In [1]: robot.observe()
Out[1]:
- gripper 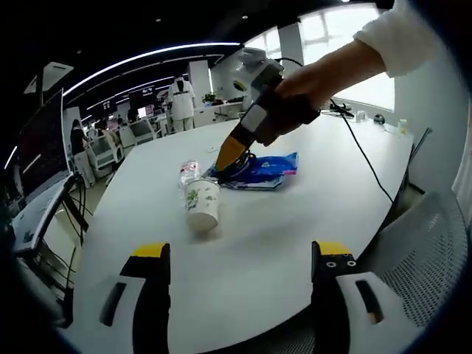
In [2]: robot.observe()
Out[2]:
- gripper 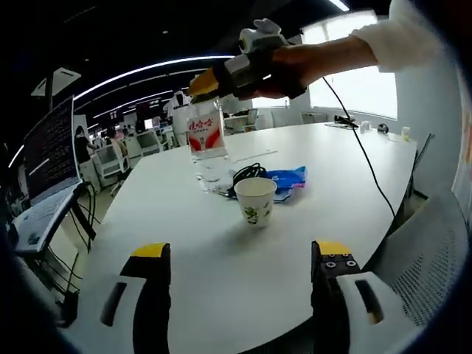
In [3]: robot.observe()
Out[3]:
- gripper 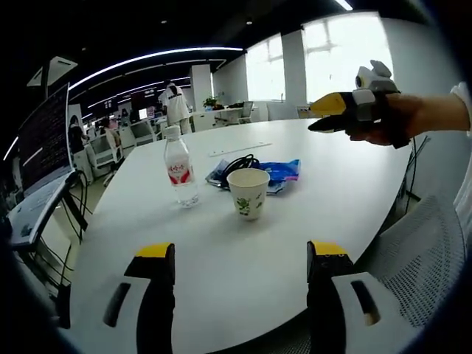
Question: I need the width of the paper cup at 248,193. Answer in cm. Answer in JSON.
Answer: {"result_cm": 6.1}

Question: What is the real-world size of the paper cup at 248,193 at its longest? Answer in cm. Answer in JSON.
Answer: {"result_cm": 9.7}

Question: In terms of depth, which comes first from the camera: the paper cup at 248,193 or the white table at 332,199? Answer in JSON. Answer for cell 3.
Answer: {"result": "paper cup"}

